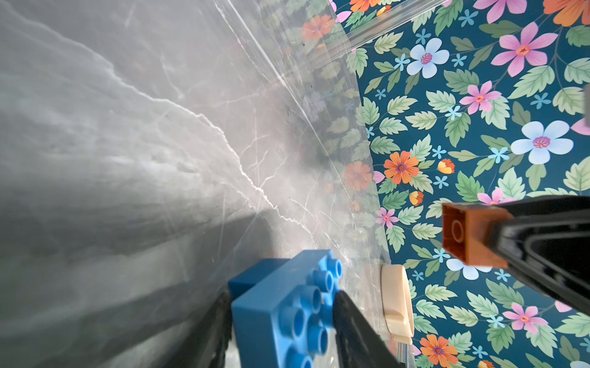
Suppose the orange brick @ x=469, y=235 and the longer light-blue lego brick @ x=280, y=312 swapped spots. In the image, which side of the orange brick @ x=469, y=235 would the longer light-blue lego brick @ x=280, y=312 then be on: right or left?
right
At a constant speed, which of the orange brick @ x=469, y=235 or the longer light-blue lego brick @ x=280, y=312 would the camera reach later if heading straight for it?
the orange brick
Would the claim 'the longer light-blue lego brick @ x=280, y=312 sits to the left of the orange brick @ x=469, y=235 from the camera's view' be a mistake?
no
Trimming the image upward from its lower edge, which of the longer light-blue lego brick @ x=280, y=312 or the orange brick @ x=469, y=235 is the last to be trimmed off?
the orange brick
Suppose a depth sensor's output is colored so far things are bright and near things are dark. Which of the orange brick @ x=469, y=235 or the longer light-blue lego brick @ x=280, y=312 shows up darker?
the longer light-blue lego brick
